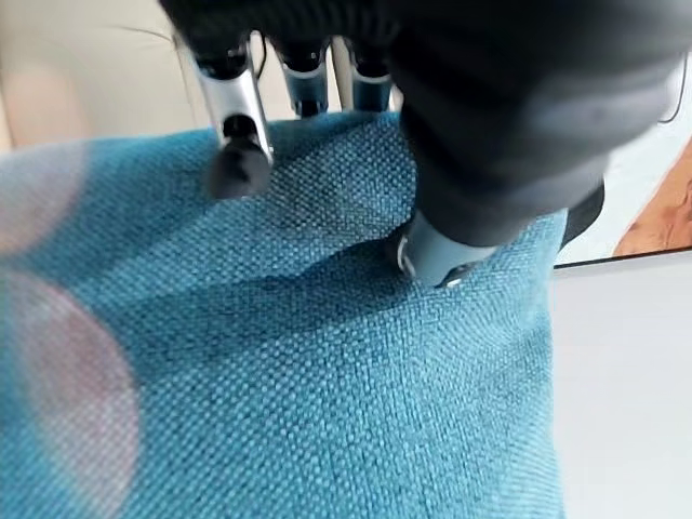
I need to know which is nearer the camera, point (84, 211) or point (428, 217).
=> Point (428, 217) is closer.
the camera and point (344, 258) more than 50 mm apart?
=> Yes.
Determine whether point (639, 95) or point (304, 277) is closer to the camera.
=> The nearer one is point (639, 95).
Along the viewing direction, how far away is point (541, 367), in millimeters?
=> Around 134 mm.
Tell me if point (490, 452) is beyond 230 mm from the camera.
=> No.
Estimate, in the real 3D scene, the distance from point (639, 95) to point (428, 217). I need it in millimeters.
=> I get 41 mm.
